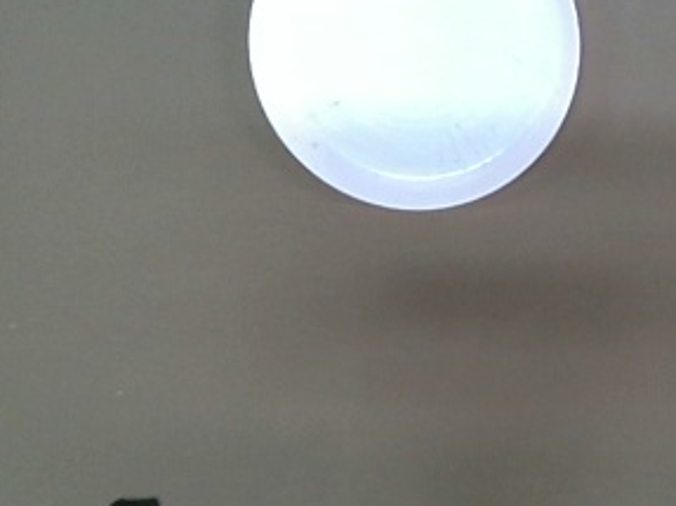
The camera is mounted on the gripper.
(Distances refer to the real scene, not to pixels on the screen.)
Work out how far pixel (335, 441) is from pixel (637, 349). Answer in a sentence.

The real-world distance between pixel (335, 441) and pixel (637, 349) is approximately 20.4 cm.

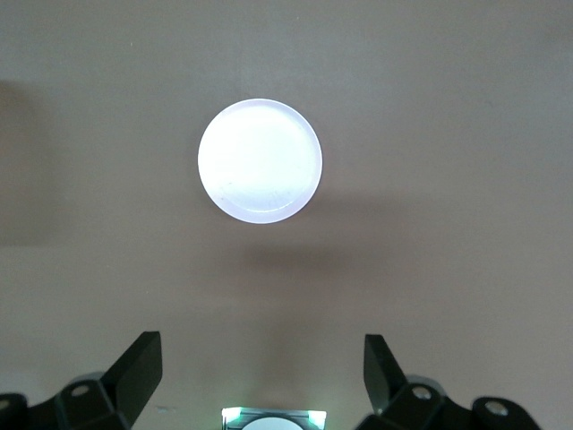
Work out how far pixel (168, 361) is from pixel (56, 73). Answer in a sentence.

The real-world distance between pixel (168, 361) and pixel (56, 73) is approximately 50.4 cm.

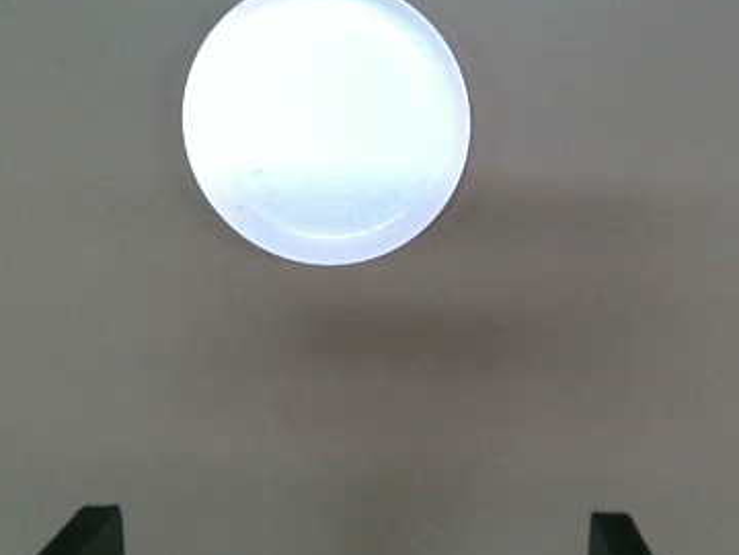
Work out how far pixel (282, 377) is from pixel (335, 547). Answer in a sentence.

The real-world distance between pixel (282, 377) and pixel (335, 547) is approximately 14.6 cm.

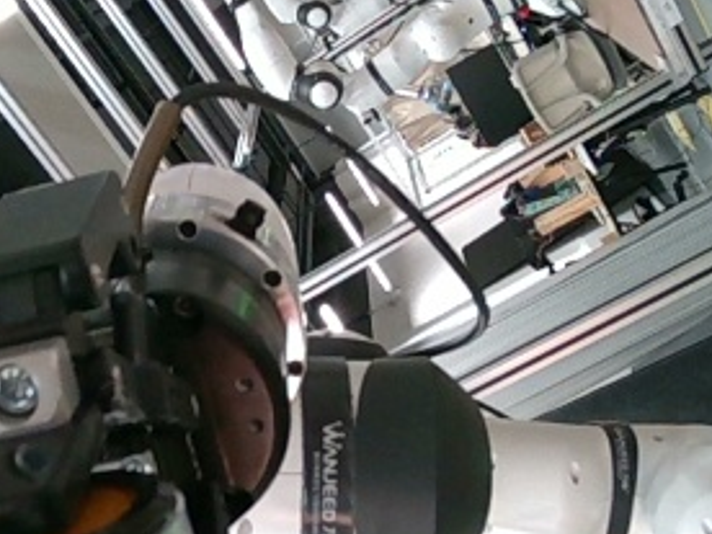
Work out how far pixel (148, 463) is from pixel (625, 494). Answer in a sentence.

The real-world distance between pixel (148, 463) and pixel (625, 494) is approximately 69.3 cm.

